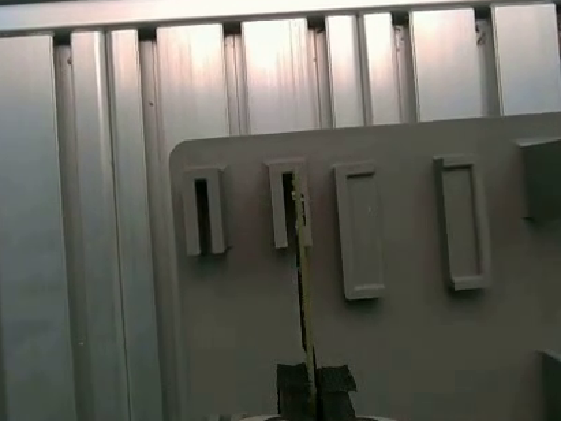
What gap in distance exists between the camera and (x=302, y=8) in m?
0.25

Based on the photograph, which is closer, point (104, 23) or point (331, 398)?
point (331, 398)

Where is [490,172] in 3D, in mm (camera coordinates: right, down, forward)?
(96, -17, 247)

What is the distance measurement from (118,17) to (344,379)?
0.633 feet

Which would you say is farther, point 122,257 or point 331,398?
point 122,257

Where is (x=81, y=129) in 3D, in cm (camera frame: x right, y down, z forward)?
(-9.3, -3.8, 25.0)

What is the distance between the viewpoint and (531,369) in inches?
9.83

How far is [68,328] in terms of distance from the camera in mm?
251

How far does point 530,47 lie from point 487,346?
0.14m

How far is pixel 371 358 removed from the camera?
24.8cm

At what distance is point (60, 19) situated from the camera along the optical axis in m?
0.25

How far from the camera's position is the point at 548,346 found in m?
0.25

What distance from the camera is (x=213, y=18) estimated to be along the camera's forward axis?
0.820ft

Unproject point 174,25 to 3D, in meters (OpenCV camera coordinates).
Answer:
(-0.050, -0.088, 0.251)

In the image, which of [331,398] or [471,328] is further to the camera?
[471,328]

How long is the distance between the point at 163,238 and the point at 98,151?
0.05m

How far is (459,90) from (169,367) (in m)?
0.19

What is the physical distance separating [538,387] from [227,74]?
0.20 meters

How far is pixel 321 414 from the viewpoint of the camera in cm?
13.3

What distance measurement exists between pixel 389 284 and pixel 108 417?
0.14 meters

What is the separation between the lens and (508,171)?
247 mm
